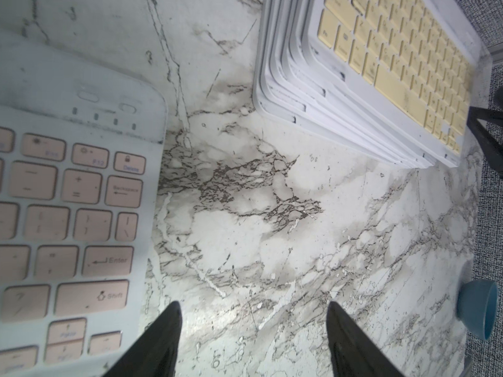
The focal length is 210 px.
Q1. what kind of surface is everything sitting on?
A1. a white marble-look surface with dark veins

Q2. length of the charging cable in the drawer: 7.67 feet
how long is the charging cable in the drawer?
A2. 7.67 feet

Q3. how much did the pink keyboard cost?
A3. can't tell from the photo

Q4. Estimate the distance between the camera and the lone pink keypad at column 39, row 212.
A4. 3.6 in

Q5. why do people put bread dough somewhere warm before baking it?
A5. the warmth helps the yeast work so the dough rises.

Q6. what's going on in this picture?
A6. a pink keyboard lies on the left, with a stack of white keyboards topped by one with yellow keys at the upper right, and dark gripper fingers poke in at the bottom.

